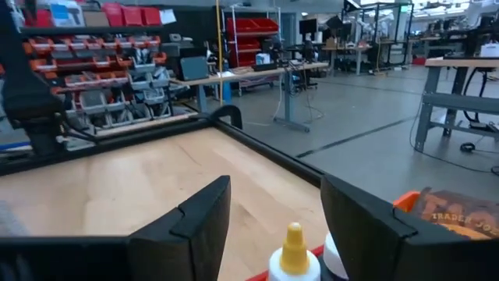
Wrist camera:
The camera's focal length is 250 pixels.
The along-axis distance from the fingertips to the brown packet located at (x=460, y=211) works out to 9 centimeters.
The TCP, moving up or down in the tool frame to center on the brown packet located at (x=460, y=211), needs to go 8 centimeters down.
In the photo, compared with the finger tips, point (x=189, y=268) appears lower.
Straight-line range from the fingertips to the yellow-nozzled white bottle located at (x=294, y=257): 4 centimeters.
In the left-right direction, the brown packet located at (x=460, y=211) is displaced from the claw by 17 centimeters to the right.
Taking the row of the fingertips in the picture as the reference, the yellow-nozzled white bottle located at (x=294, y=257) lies below it.
